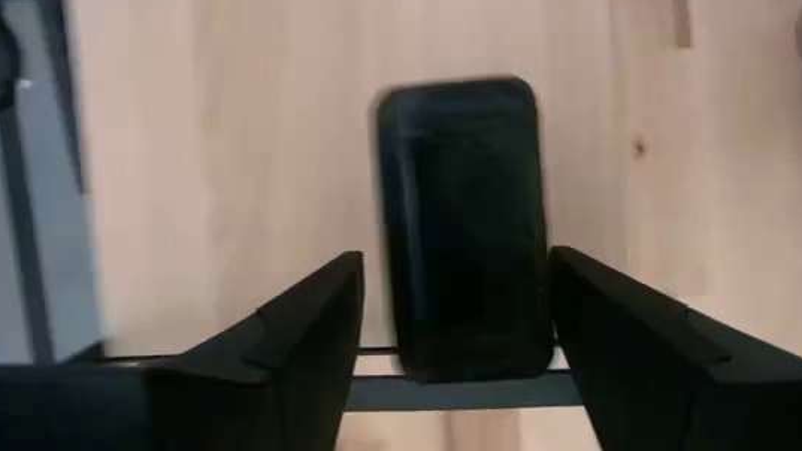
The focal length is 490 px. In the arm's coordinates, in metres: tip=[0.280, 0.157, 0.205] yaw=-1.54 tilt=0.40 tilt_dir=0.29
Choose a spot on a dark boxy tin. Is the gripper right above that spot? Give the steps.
Dark boxy tin: at (460, 182)
Where the gripper would land: (463, 271)
Offset right in the picture ≈ 0.000 m
Offset up in the picture ≈ 0.019 m
Picture right, in the arm's axes = (cos(yaw), sin(yaw)) = (cos(-1.54), sin(-1.54)) = (0.031, -1.000)
Picture up, in the arm's axes = (-sin(yaw), cos(yaw)) = (1.000, 0.031)
Move = offset right * picture right + offset up * picture up = 0.000 * (0.031, -1.000) + 0.019 * (1.000, 0.031) = (0.019, 0.001) m
Goal = tip + move = (0.280, 0.157) + (0.019, 0.001) = (0.299, 0.158) m
Distance to move = sqrt(0.019^2 + 0.001^2) = 0.019 m
Lined up (within 0.02 m)? 0.019 < 0.02, so yes
